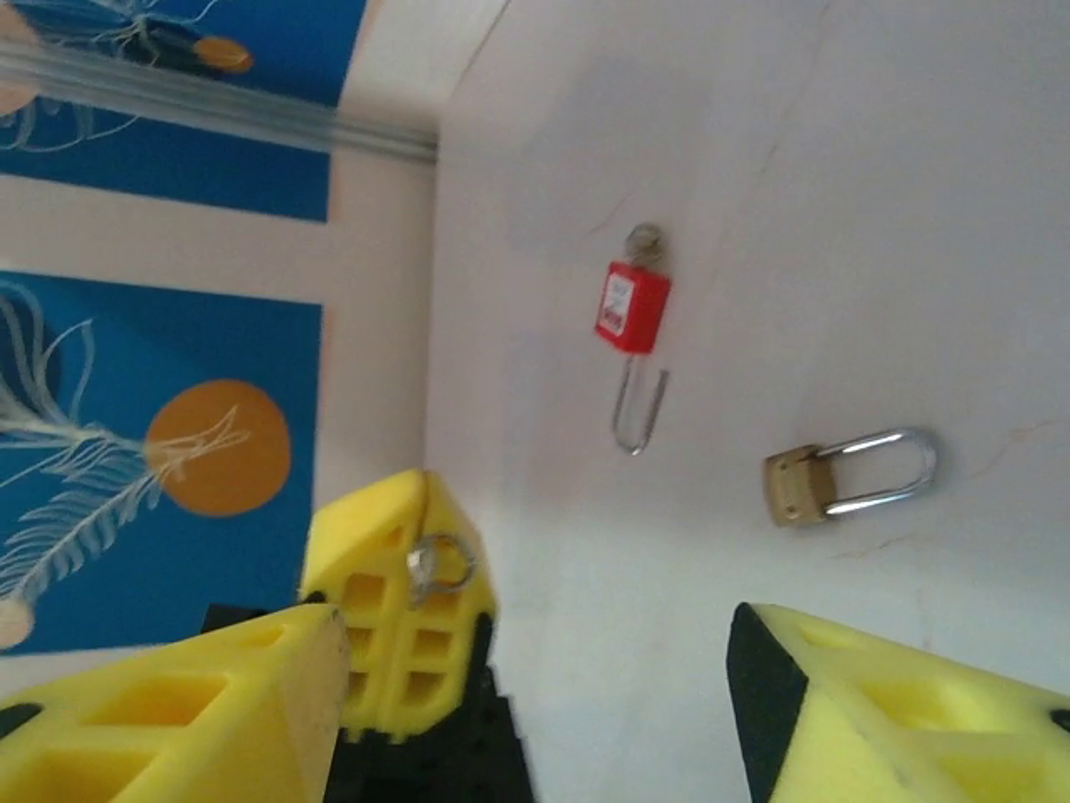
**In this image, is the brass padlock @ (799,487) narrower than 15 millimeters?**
no

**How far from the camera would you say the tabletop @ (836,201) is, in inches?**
10.4 inches

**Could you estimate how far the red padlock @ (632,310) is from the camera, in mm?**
365 millimeters

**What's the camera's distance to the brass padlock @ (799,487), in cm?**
25.7 centimeters

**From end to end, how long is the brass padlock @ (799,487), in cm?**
6.8 centimeters

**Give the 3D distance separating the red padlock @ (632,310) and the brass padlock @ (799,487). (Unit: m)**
0.145 meters

